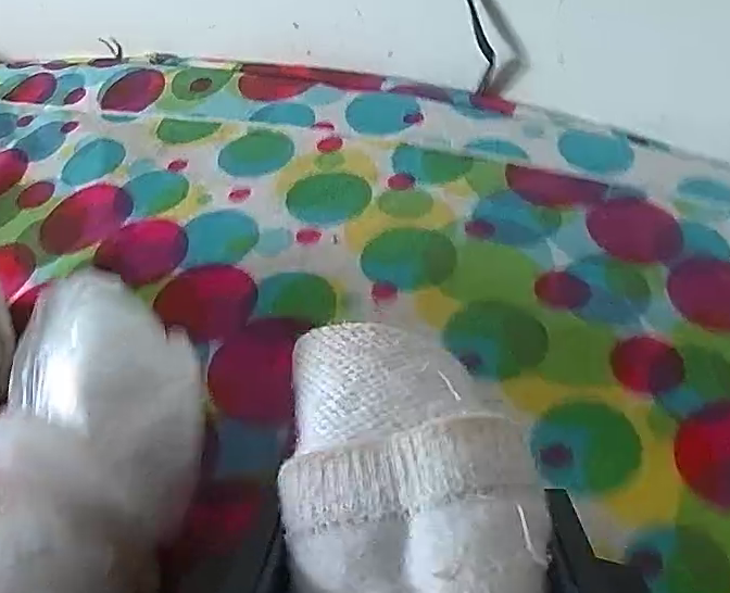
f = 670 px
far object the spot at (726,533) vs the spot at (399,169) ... the spot at (399,169)
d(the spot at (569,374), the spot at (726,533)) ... 51 mm
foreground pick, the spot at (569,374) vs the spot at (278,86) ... the spot at (569,374)
